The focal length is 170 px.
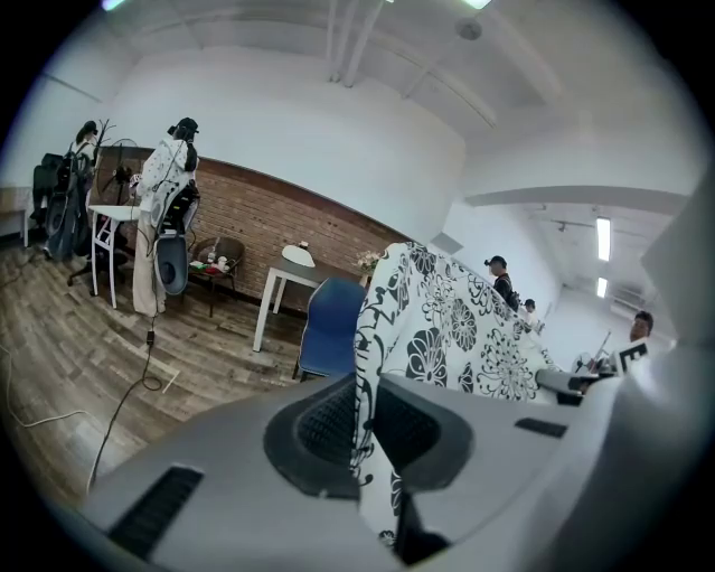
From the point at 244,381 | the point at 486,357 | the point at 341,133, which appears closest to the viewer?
the point at 486,357

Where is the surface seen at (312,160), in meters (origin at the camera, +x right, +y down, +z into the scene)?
(-0.469, -1.303, 1.500)

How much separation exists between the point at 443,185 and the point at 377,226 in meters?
1.039

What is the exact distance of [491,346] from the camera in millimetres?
200

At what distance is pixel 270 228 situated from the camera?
1.729 metres

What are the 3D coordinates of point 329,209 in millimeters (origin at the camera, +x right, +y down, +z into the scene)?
(-318, -862, 1809)

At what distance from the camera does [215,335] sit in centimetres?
121.0

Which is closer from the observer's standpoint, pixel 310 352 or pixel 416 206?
pixel 310 352

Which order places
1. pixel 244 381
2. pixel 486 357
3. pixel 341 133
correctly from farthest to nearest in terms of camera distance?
pixel 341 133
pixel 244 381
pixel 486 357

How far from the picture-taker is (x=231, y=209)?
1572mm

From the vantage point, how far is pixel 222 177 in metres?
1.440

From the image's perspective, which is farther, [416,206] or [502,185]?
[416,206]

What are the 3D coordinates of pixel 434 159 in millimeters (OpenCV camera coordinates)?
(961, -1600, 1727)

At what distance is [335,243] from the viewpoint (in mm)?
1922

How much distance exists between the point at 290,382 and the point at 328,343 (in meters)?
0.463

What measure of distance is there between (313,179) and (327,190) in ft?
0.601

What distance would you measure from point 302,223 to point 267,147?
91.5cm

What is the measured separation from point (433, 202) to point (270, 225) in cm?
196.1

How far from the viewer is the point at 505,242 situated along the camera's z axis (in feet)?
6.953

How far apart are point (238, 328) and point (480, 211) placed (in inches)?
126.90

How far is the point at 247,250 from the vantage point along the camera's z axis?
1.732m

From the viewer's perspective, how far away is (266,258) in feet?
5.914

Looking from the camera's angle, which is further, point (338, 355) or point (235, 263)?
point (235, 263)
